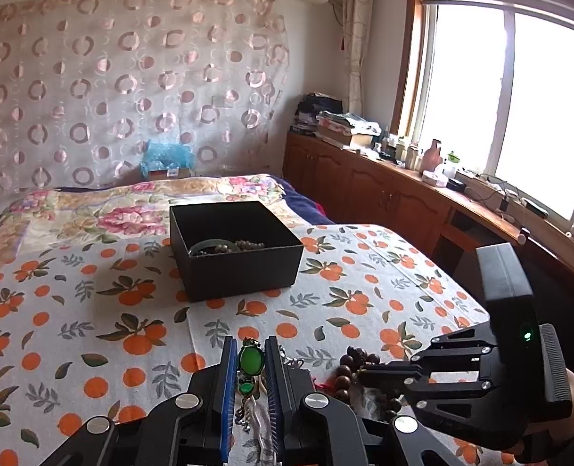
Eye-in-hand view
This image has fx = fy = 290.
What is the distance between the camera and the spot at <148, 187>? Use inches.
50.2 inches.
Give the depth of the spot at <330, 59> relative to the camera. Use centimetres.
219.5 centimetres.
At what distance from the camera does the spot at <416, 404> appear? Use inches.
6.5 inches.
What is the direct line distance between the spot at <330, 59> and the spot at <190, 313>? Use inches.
100.7 inches.
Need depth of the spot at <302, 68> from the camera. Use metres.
2.127 metres.
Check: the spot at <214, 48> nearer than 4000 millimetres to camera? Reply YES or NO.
YES.
